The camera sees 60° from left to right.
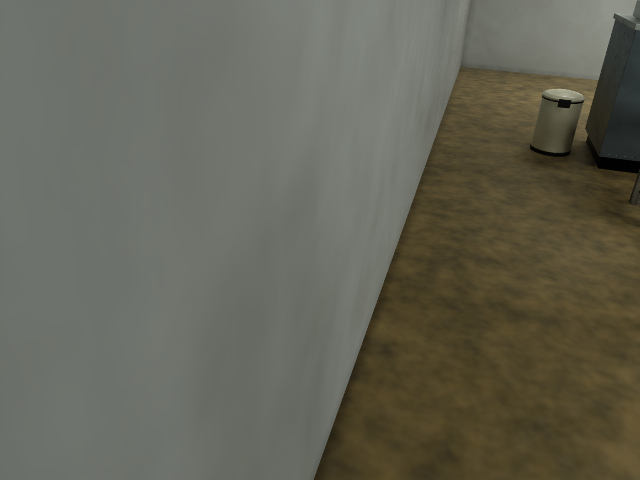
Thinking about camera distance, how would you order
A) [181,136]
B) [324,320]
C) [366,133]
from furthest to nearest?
1. [366,133]
2. [324,320]
3. [181,136]

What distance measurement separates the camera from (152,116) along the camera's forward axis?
382 millimetres

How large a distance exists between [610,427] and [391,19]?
1208 millimetres

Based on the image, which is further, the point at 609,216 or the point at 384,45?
the point at 609,216

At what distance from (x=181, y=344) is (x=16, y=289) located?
21.5cm

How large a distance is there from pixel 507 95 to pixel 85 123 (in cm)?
513.3

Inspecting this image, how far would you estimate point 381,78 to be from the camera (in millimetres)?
1260

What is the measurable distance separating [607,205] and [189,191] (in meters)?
2.861

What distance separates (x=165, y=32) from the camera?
0.380m

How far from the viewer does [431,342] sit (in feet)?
5.816

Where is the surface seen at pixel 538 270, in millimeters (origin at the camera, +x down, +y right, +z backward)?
(123, 879, -2210)

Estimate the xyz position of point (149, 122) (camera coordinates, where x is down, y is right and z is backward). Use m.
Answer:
(-0.081, -0.118, -0.380)

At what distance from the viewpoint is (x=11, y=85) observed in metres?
0.262

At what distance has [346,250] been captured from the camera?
3.943ft

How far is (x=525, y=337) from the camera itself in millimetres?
1818

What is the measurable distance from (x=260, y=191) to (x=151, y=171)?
9.05 inches

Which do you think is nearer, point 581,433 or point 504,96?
point 581,433

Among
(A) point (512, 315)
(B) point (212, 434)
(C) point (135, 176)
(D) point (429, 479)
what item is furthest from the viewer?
(A) point (512, 315)

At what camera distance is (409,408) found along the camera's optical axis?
151.3 cm

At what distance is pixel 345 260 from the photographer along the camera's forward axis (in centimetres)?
121.1

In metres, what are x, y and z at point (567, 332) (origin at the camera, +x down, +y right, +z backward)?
(0.312, 0.835, -1.852)

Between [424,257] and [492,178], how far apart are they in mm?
1079

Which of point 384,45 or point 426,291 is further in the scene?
point 426,291
